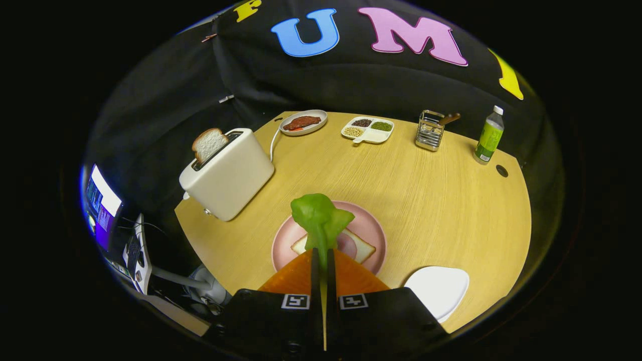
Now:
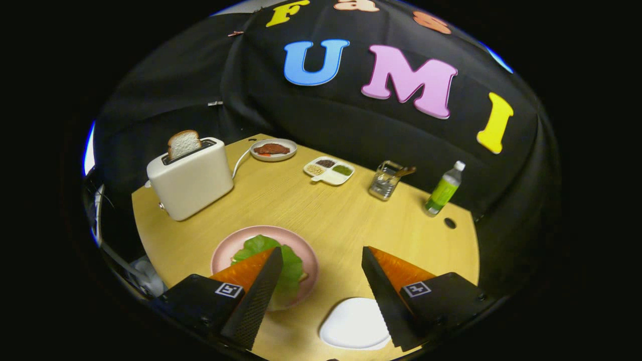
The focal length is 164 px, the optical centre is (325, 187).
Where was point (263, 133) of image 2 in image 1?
[286, 110]
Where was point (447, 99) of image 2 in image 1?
[458, 49]
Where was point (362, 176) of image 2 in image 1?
[404, 129]
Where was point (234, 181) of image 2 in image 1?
[274, 164]
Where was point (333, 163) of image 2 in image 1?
[369, 121]
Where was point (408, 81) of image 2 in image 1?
[414, 35]
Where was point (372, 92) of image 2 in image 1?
[384, 48]
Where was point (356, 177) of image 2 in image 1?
[398, 131]
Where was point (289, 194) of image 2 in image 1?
[336, 163]
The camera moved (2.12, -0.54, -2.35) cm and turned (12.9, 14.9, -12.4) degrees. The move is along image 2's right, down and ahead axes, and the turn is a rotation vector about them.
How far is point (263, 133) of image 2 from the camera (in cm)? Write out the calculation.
In image 1: (286, 110)
Lens distortion: too large to triangulate
Depth ≈ 86.7 cm
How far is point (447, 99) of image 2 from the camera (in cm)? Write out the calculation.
In image 1: (458, 49)
Lens distortion: too large to triangulate
Depth ≈ 38.2 cm
